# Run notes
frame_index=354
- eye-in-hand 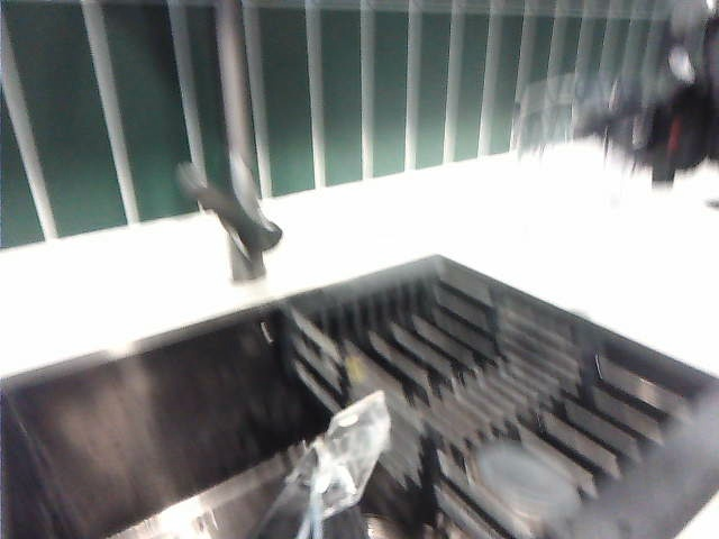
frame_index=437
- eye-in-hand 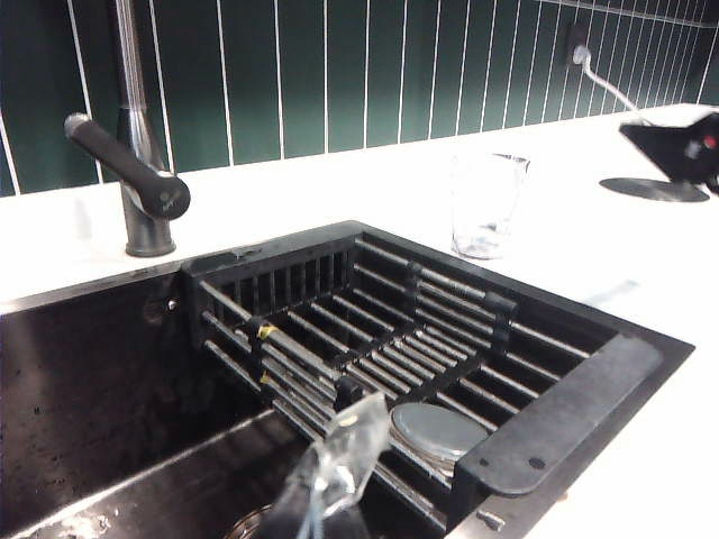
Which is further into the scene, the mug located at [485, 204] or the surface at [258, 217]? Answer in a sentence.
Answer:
Out of the mug located at [485, 204] and the surface at [258, 217], the one further from the camera is the surface at [258, 217].
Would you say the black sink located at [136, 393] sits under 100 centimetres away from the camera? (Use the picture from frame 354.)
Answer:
yes
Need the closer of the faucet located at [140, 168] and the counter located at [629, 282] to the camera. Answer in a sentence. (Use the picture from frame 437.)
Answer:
The faucet located at [140, 168] and the counter located at [629, 282] differ in depth, and the closer of them is the faucet.
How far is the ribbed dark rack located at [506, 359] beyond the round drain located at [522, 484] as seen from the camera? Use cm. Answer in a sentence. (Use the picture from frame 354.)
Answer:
The ribbed dark rack located at [506, 359] is more remote from the camera than the round drain located at [522, 484] by 17.0 centimetres.
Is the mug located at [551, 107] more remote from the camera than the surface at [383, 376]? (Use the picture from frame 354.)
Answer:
yes
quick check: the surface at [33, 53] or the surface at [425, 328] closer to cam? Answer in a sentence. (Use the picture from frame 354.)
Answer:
Between the surface at [33, 53] and the surface at [425, 328], the one more in the foreground is the surface at [33, 53].
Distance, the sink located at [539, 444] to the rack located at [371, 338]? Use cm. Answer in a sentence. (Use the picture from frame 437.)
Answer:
The sink located at [539, 444] and the rack located at [371, 338] are 25.5 centimetres apart.
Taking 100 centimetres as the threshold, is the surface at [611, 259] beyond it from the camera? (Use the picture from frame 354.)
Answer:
no
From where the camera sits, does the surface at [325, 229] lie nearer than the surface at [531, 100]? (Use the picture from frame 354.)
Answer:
yes
